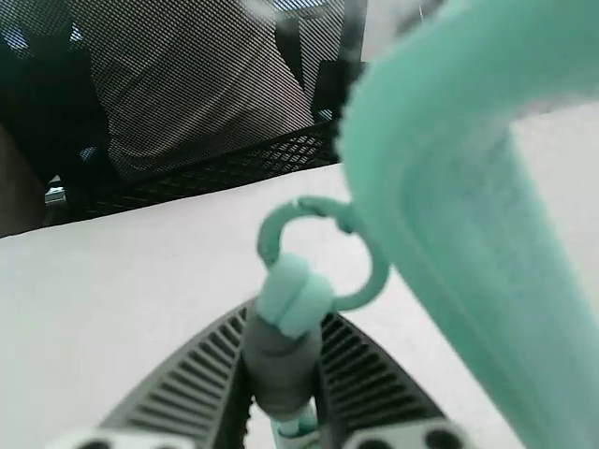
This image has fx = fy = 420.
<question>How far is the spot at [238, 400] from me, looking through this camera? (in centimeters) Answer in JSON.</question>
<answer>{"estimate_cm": 9.5}</answer>
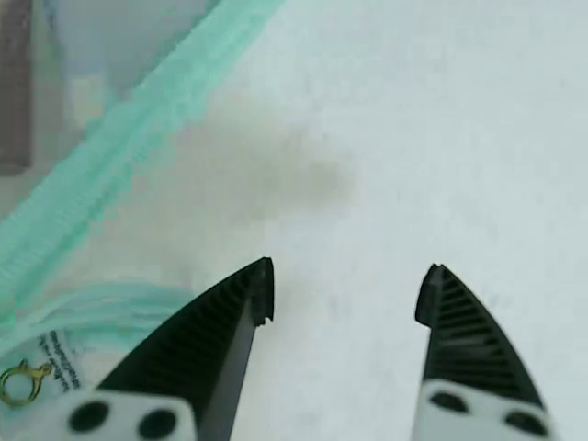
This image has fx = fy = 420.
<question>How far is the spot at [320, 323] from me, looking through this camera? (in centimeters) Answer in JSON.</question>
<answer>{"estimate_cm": 17.5}</answer>
